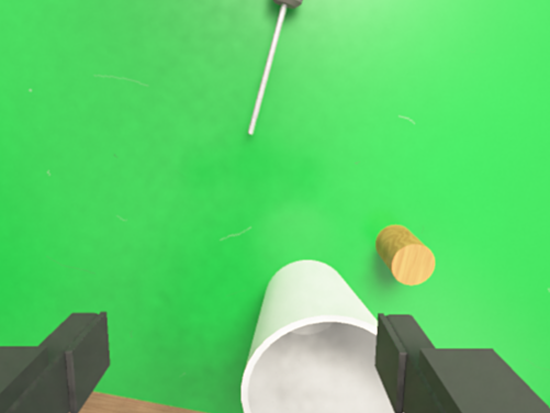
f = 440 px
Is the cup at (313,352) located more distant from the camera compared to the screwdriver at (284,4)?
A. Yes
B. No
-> A. Yes
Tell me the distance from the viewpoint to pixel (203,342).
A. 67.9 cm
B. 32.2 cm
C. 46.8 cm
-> B. 32.2 cm
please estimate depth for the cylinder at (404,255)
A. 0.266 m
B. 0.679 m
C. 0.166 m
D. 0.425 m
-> A. 0.266 m
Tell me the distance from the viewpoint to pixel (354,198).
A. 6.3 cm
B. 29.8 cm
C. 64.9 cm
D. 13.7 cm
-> B. 29.8 cm
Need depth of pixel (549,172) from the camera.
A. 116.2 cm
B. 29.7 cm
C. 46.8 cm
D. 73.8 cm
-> B. 29.7 cm
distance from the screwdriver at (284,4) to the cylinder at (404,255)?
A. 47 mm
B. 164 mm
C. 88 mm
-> B. 164 mm
